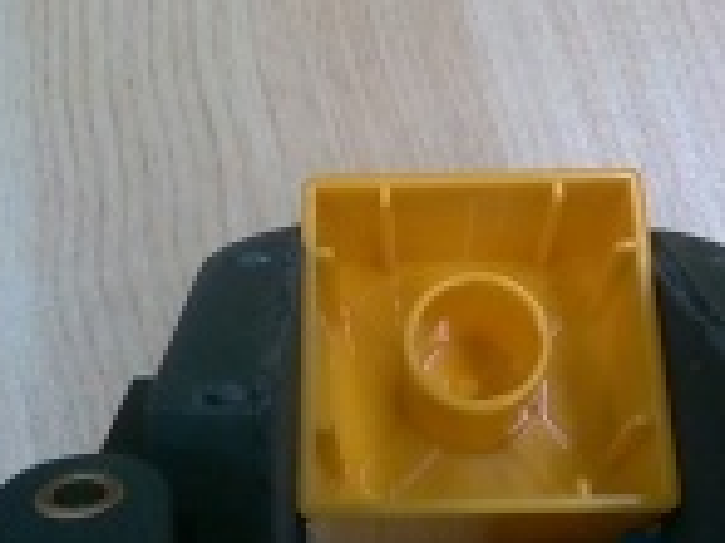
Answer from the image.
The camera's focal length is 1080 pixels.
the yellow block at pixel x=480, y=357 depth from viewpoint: 90 mm.
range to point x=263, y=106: 131 mm.
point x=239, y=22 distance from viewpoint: 136 mm.
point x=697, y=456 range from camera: 76 mm.
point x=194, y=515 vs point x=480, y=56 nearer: Point x=194, y=515.
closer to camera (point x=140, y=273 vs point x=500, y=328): Point x=500, y=328.
